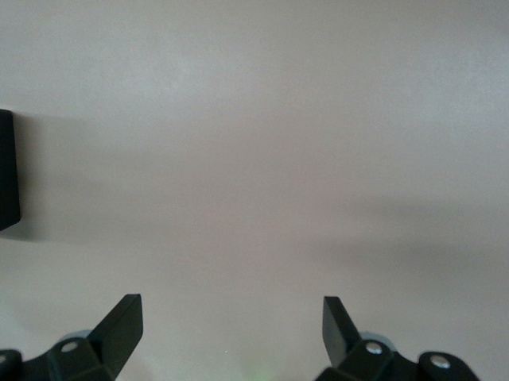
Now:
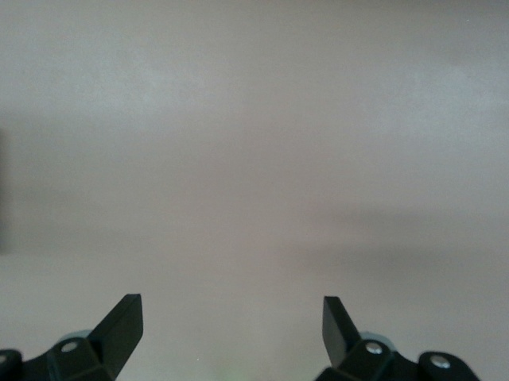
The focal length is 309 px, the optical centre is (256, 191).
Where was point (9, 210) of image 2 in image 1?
[45, 198]
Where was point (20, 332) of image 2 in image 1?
[56, 315]
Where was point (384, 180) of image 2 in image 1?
[427, 172]
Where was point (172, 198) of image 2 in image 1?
[202, 188]
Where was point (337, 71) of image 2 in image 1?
[379, 53]
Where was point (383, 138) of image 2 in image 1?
[428, 126]
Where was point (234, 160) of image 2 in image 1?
[265, 150]
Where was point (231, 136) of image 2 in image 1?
[263, 125]
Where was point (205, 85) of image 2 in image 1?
[236, 70]
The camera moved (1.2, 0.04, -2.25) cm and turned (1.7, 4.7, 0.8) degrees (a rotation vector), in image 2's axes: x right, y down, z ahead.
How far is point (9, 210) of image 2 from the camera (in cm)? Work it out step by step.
Match in image 1: (45, 198)
Lens distortion: small
Corrected for the turn = (45, 198) rotated by (-1.7, -4.7, -0.8) degrees = (5, 211)
Disparity in x = 5 - 9 = -4 px, too small to triangulate
Estimated depth ≈ 59.0 cm
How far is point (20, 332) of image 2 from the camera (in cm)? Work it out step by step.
Match in image 1: (56, 315)
Lens distortion: small
Corrected for the turn = (56, 315) rotated by (-1.7, -4.7, -0.8) degrees = (17, 337)
Disparity in y = 337 - 332 = 5 px, too small to triangulate
Estimated depth ≈ 63.7 cm
